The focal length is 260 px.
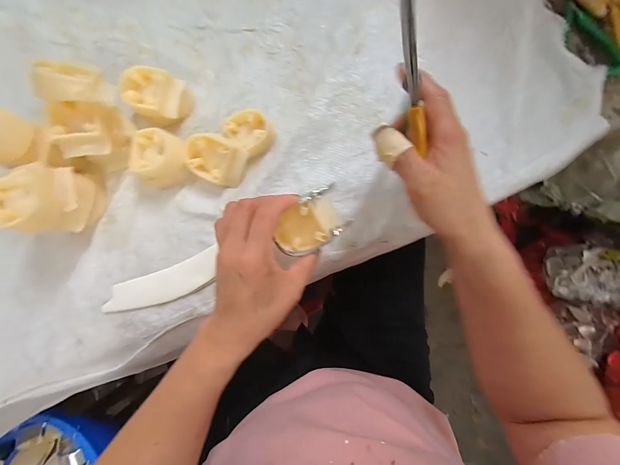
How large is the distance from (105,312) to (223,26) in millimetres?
368

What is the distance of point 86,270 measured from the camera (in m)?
0.289

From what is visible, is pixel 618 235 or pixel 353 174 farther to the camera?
pixel 618 235

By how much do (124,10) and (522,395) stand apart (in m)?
0.628

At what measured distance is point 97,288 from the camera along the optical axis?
0.939 ft

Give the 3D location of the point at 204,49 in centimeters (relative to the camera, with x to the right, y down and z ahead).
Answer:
(-13.3, -23.0, 32.9)

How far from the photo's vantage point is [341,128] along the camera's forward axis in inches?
12.01

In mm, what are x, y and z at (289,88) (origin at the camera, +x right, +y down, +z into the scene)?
(-25, -176, 319)

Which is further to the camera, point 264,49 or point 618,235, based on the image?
point 618,235

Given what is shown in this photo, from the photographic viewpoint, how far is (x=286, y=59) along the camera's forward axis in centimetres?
32.5

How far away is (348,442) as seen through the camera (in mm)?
221

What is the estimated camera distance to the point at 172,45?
333 mm

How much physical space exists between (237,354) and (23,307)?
272 millimetres

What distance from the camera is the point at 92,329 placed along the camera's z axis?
0.914 ft

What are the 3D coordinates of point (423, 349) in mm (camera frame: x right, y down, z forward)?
(182, 189, 421)

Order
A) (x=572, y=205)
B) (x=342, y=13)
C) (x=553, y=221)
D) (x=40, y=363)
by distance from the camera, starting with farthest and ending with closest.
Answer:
(x=553, y=221) → (x=572, y=205) → (x=342, y=13) → (x=40, y=363)

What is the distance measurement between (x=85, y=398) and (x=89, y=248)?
1.061 feet

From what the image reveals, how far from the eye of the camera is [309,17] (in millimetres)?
331

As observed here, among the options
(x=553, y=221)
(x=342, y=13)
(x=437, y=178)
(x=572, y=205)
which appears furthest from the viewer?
(x=553, y=221)

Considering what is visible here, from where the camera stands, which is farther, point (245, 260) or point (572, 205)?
point (572, 205)

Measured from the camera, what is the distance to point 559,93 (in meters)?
0.286

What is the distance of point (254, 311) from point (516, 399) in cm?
24.1

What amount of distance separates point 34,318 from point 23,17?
15.53 inches
